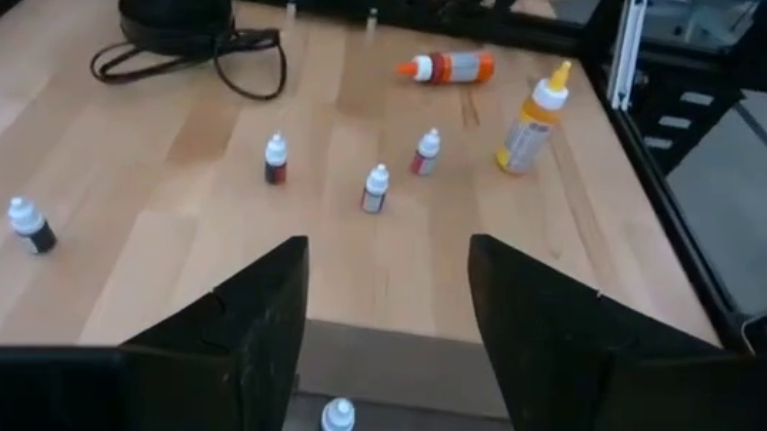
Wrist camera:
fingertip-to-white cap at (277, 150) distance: 286 millimeters
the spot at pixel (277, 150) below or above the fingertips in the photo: above
